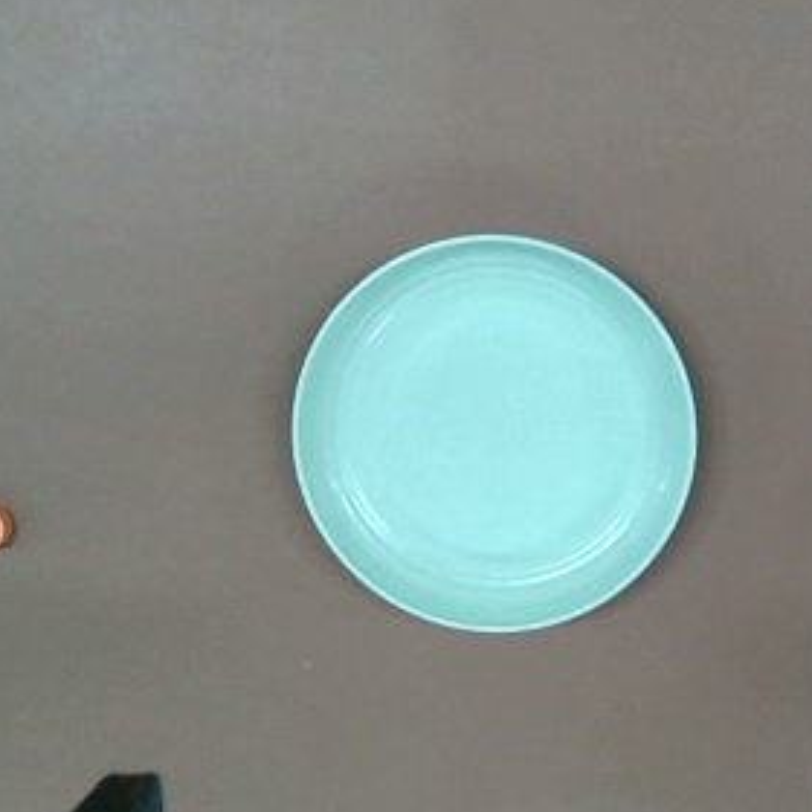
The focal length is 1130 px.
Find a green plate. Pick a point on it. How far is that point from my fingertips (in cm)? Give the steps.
Where the fingertips would meet: pixel (504, 807), depth ≈ 16.4 cm
Green plate: pixel (494, 430), depth ≈ 57.2 cm
Ahead = object depth - fingertip depth = 57.2 - 16.4 = 40.8 cm
Right of the fingertips ≈ -3.2 cm
Down from the fingertips ≈ -4.4 cm
Straight-line distance = √(ahead² + right² + down²) = √(40.8² + (-3.2)² + (-4.4)²) = 41.2 cm
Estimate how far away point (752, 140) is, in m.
0.547
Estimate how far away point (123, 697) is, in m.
0.609
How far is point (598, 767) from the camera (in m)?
0.605
